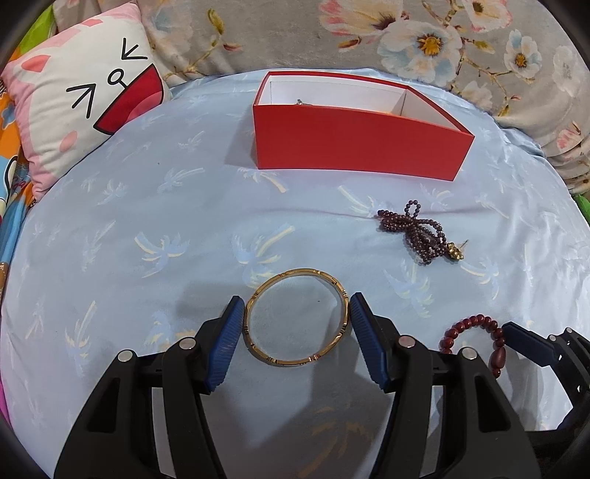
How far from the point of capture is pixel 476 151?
28.8 cm

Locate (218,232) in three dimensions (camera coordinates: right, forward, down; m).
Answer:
(-0.057, 0.162, -0.005)

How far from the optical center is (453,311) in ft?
0.409

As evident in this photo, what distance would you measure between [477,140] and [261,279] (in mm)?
488

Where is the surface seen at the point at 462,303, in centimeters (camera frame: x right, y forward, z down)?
(12.2, 12.7, 4.7)

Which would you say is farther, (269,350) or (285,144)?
(285,144)

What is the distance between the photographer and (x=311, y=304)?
0.130 metres

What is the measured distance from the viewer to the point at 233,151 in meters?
0.233

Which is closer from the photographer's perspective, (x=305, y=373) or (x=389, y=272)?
(x=305, y=373)

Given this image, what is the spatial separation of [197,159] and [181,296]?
162mm

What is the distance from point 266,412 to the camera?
0.091m

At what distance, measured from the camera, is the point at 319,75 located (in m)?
0.280

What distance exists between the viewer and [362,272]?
0.471 feet

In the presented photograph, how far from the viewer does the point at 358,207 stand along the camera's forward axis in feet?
0.596

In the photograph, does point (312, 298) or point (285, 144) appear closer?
point (312, 298)

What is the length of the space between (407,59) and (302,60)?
0.258 metres

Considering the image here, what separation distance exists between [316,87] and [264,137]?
192 mm
